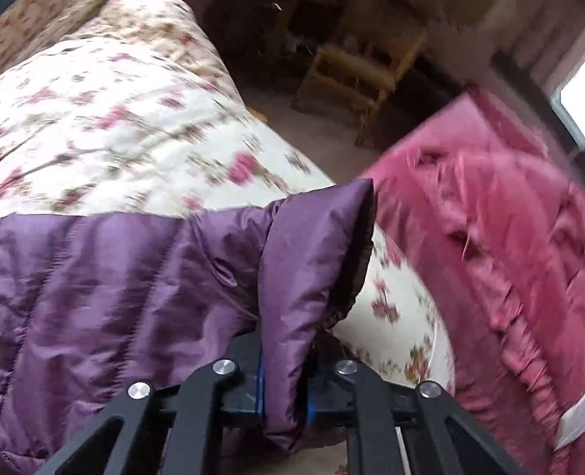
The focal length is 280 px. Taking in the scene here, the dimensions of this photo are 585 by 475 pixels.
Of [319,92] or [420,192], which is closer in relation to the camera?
[420,192]

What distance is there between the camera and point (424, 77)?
1450 mm

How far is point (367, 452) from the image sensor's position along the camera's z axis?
0.043 meters

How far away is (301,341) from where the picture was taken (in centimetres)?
7.4

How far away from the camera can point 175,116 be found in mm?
200

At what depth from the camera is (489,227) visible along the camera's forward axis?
36.7 cm

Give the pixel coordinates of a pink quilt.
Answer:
[504,239]

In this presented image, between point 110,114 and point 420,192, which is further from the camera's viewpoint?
point 420,192

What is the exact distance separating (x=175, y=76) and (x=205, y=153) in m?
0.119

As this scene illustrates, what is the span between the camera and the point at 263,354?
8.2 cm

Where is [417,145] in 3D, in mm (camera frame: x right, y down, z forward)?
(221, -164, 429)

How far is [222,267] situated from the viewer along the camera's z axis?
12.2cm

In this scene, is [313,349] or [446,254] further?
[446,254]

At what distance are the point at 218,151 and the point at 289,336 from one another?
0.533ft

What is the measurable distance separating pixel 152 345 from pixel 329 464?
11.7 cm

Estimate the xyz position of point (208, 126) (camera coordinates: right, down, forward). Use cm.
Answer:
(-6.8, -9.2, 20.5)

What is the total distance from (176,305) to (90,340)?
4.2cm

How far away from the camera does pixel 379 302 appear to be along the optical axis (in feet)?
0.572
